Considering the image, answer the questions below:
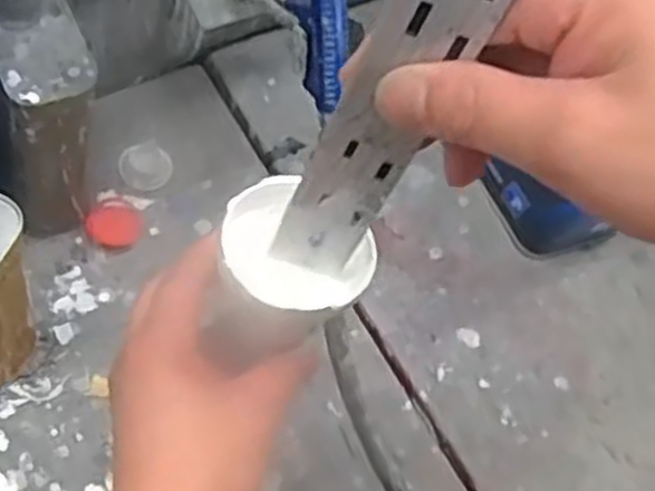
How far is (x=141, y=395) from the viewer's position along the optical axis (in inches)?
14.07

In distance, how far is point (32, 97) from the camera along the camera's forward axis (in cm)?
53.3

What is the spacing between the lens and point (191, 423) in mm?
355

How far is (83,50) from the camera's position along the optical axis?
560 mm

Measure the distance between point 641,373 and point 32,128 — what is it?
1.705ft

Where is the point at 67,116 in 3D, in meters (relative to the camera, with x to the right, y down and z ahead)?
(-0.169, -0.084, 0.553)

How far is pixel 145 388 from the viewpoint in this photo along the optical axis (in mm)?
358

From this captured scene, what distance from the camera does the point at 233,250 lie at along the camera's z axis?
36.8cm

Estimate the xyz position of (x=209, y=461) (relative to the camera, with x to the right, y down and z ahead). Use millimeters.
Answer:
(-48, 87, 349)

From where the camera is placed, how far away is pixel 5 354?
1.927 feet

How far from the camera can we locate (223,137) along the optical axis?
76.1 centimetres

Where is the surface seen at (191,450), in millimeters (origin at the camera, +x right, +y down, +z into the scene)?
(-55, 83, 349)

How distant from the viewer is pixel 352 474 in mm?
654
